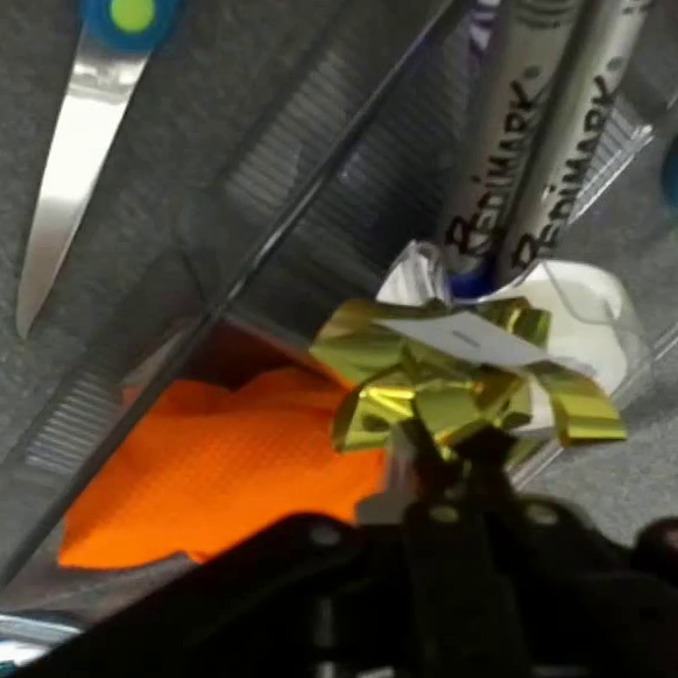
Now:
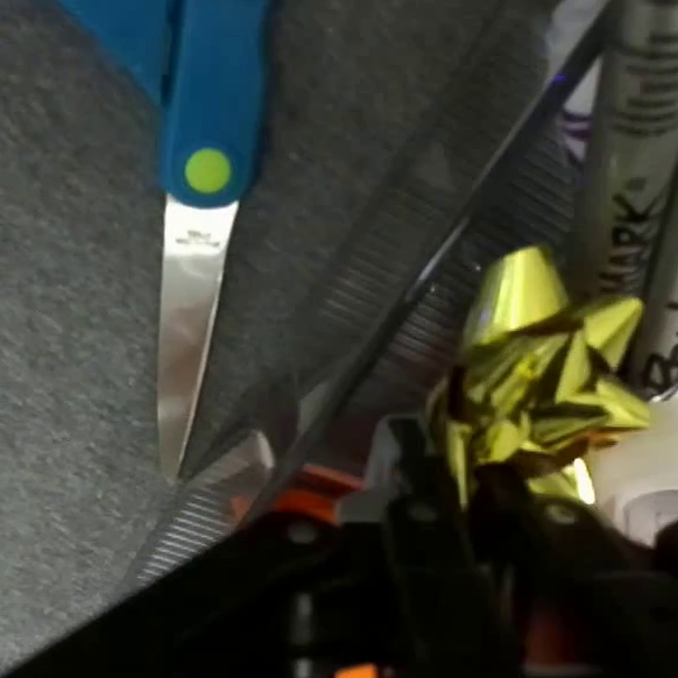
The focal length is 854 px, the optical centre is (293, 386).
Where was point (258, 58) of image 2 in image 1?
out of view
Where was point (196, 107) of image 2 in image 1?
out of view
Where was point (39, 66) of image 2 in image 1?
out of view
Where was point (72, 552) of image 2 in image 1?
out of view
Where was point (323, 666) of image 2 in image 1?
on the gripper
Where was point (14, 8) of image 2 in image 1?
out of view
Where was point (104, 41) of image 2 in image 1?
out of view
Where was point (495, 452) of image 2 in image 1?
moved
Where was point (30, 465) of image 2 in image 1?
out of view
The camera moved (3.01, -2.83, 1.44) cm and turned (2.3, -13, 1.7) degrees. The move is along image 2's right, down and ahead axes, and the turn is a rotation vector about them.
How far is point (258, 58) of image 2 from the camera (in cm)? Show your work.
Same point in image 1: out of view, so can't triangulate
Depth: about 18.0 cm
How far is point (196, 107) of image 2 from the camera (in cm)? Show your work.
Same point in image 1: out of view, so can't triangulate
Depth: about 18.2 cm
